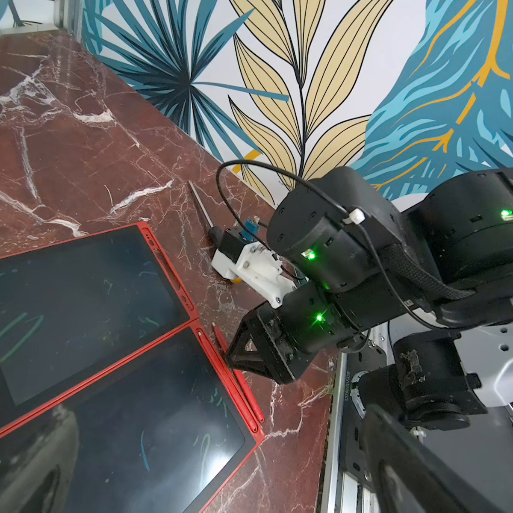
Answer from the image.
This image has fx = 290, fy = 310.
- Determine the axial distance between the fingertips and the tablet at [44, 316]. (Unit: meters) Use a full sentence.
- To be level with the tablet at [44, 316], the gripper must still advance 0.161 m.
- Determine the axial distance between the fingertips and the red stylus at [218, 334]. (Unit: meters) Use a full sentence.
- To be level with the red stylus at [218, 334], the gripper must still advance 0.219 m.
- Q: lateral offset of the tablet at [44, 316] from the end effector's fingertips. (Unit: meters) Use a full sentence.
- Seen from the wrist camera, the tablet at [44, 316] is offset from the fingertips by 0.169 m left.
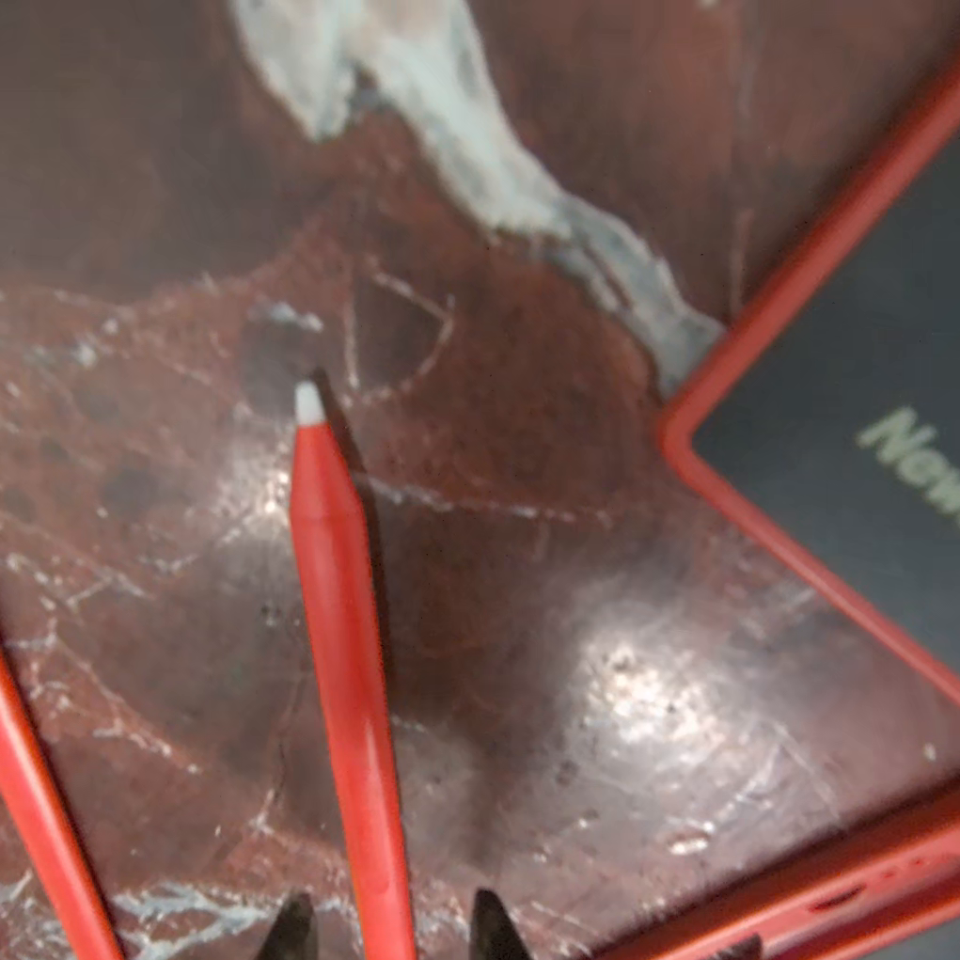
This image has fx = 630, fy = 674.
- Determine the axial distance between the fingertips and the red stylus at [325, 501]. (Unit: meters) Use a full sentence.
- To be level with the red stylus at [325, 501], the gripper must still advance 0.006 m.
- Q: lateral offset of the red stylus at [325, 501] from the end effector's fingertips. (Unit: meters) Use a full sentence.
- Seen from the wrist camera, the red stylus at [325, 501] is offset from the fingertips by 0.007 m left.
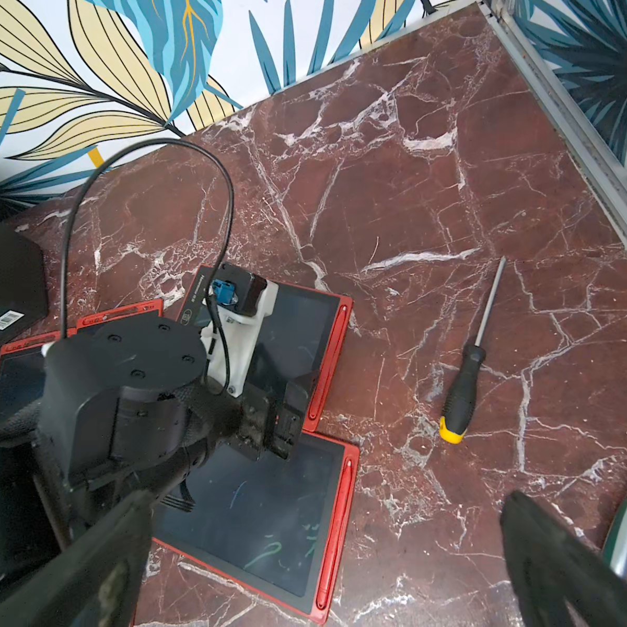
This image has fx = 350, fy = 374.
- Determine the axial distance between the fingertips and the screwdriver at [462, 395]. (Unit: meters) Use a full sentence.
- To be level with the screwdriver at [462, 395], the gripper must still advance 0.192 m.
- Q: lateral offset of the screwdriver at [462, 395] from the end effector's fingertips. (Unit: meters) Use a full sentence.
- Seen from the wrist camera, the screwdriver at [462, 395] is offset from the fingertips by 0.125 m right.
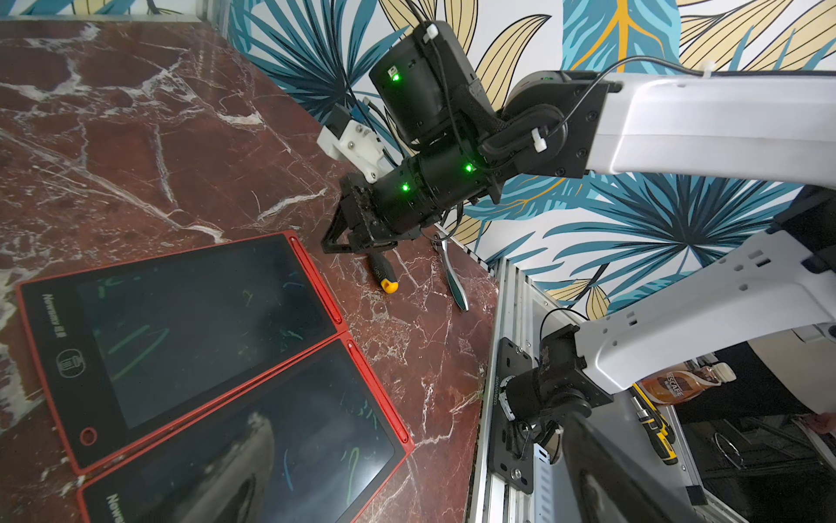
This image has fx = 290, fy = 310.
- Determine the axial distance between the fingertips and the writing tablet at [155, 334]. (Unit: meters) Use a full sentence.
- To be level with the writing tablet at [155, 334], the gripper must still advance 0.134 m.
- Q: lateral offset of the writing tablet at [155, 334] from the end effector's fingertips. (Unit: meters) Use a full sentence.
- Seen from the wrist camera, the writing tablet at [155, 334] is offset from the fingertips by 0.224 m left.
